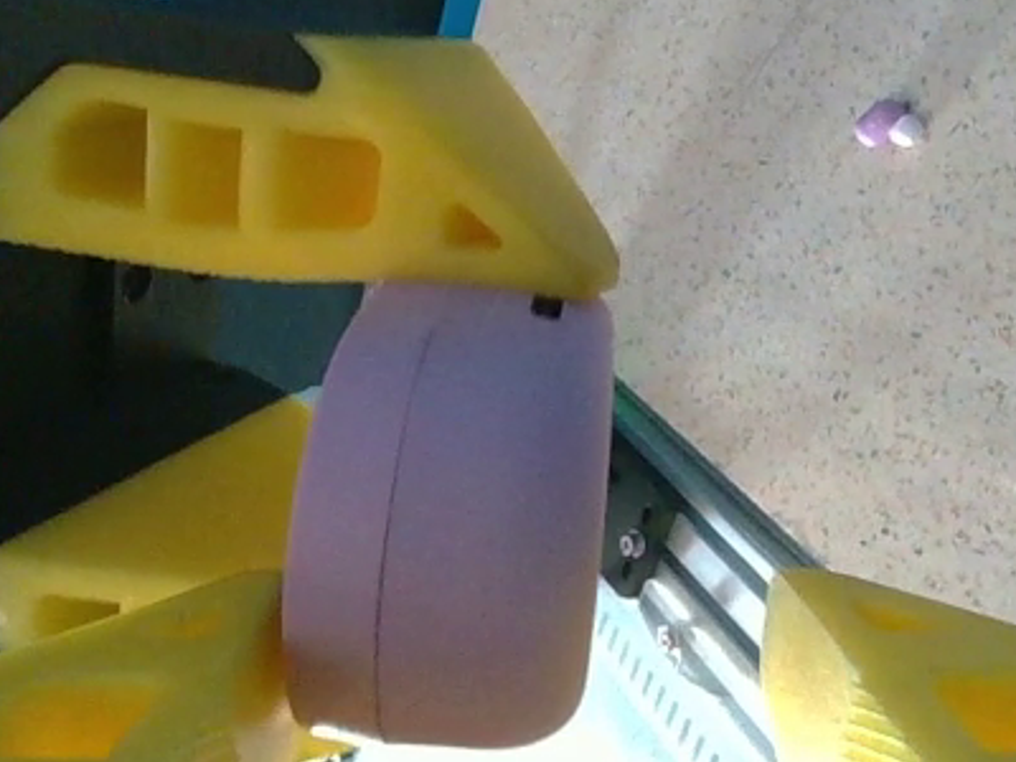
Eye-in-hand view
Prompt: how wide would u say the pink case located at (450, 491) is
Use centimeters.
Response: 2.7 centimeters

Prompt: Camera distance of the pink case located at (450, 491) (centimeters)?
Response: 8.3 centimeters

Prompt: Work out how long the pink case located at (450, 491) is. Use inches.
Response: 1.6 inches

